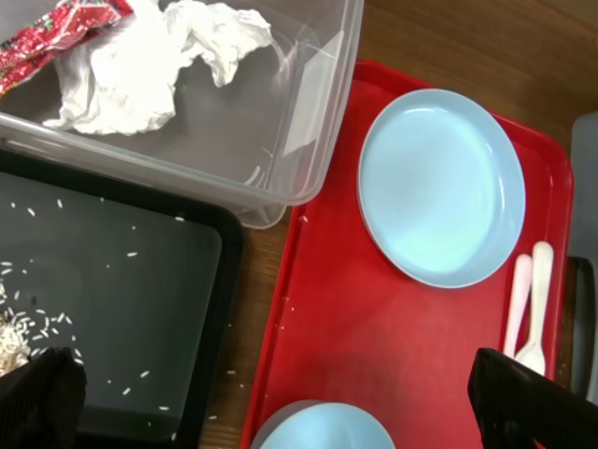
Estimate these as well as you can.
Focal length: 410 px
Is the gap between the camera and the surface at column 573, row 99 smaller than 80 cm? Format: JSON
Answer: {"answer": true}
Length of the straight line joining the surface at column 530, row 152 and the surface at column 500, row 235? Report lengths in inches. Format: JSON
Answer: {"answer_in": 4.3}
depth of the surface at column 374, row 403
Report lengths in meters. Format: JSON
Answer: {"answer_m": 0.353}
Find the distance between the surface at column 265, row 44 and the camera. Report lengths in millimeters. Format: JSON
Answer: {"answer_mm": 322}
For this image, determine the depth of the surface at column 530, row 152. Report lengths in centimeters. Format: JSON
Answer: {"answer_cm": 44.5}
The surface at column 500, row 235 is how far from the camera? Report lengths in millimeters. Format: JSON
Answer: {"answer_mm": 405}
